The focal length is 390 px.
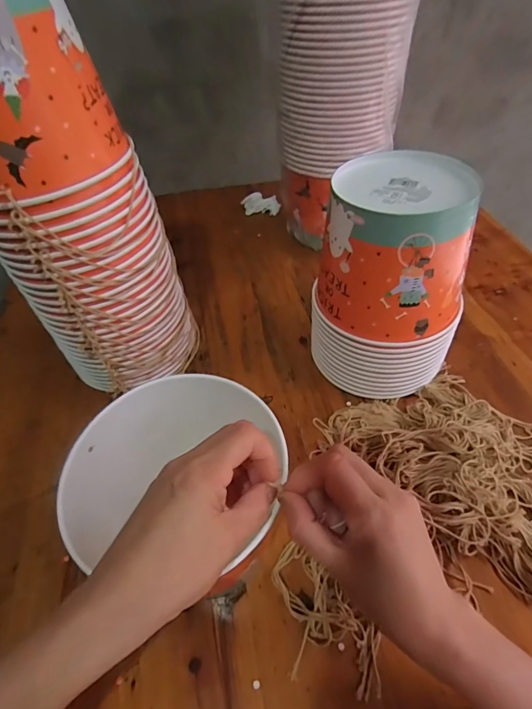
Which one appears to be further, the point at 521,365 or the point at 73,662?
the point at 521,365

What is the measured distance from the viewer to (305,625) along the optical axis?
0.326 metres

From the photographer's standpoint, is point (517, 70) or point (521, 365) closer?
point (521, 365)

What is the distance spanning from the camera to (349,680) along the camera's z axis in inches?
11.97

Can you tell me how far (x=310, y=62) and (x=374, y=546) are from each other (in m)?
0.533

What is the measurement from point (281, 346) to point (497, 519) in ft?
1.005

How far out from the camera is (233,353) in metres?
0.536

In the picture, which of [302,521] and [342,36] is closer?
[302,521]

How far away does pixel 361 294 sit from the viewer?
37.9cm

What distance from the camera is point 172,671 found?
1.045 ft

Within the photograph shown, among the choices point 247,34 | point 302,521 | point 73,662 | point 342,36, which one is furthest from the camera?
point 247,34

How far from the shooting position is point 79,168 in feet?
1.061

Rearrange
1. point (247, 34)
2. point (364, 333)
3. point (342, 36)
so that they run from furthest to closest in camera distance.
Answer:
point (247, 34)
point (342, 36)
point (364, 333)

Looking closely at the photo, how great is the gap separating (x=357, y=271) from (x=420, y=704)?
34.9 cm

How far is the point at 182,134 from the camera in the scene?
0.774m

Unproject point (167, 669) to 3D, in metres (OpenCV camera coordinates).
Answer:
(-0.080, 0.256, 0.320)

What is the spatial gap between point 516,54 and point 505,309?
1.907 ft

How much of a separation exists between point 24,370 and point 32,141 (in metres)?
0.337

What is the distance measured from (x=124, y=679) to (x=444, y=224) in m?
0.461

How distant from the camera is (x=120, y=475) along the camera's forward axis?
309mm

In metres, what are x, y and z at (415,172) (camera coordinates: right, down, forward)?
(0.145, -0.176, 0.381)

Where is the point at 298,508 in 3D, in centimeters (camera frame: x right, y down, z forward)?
(2.1, 9.7, 24.7)
